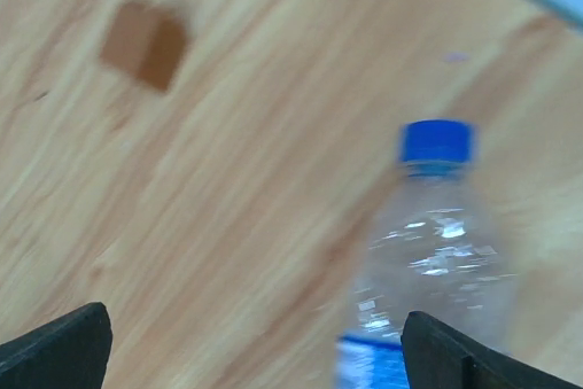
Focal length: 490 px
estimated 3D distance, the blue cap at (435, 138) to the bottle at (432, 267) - 0.053 m
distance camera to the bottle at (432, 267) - 0.196 m
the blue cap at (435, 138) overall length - 0.027 m
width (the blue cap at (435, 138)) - 0.017 m
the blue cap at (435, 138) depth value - 0.200 m
